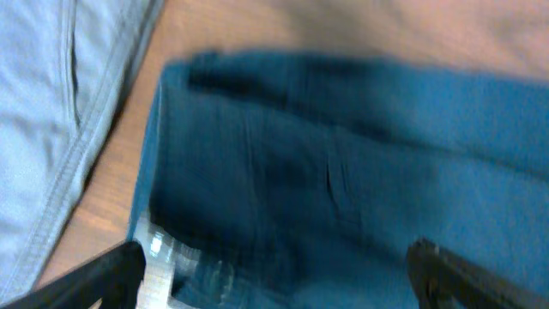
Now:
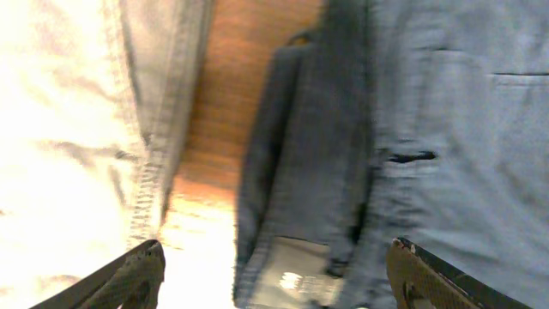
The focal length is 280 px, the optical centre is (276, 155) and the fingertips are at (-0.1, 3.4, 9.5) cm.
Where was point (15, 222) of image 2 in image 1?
out of view
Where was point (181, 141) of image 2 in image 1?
[105, 125]
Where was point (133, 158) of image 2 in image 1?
[65, 133]
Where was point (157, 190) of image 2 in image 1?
[81, 162]
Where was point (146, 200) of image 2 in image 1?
[71, 168]
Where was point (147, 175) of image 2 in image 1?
[75, 148]
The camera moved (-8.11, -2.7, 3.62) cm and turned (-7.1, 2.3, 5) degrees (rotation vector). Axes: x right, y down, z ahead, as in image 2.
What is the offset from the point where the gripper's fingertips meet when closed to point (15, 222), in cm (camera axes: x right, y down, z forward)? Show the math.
Match in image 1: out of view, so can't triangulate
Depth by eye ≈ 14.0 cm
Right of the camera ≈ -13.2 cm
Down from the camera ≈ 3.4 cm
Offset = (right, down, depth) - fingertips = (-13.2, 3.4, 14.0) - (-0.1, 3.4, 9.5) = (-13.1, 0.0, 4.5) cm
Would closing now pinch that exact spot? no
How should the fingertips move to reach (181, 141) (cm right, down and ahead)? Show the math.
Match in image 1: (105, 125)
Lens distortion: small
Without the rotation = (105, 125) rotated by (7.1, -2.3, -5) degrees = (82, 104)
Disparity in x = 82 - 181 = -99 px
Pixels from centre = 82 - 276 = -194 px
Depth = (focal length · move right - pixels from centre · move ahead) / disparity = (280 · (-8.11) - (-194) · 3.62) / (-99) = (-2270.8 - (-702.28)) / (-99) = -1568.52 / (-99) = 15.8 cm
Right of the camera = (x - centre x) · depth / focal length = (181 - 276) · 15.8 / 280 = -5.4 cm
Down from the camera = (y - centre y) · depth / focal length = (141 - 155) · 15.8 / 280 = -0.8 cm
Offset = (right, down, depth) - fingertips = (-5.4, -0.8, 15.8) - (-0.1, 3.4, 9.5) = (-5.3, -4.2, 6.3) cm
Would closing now pinch that exact spot? no
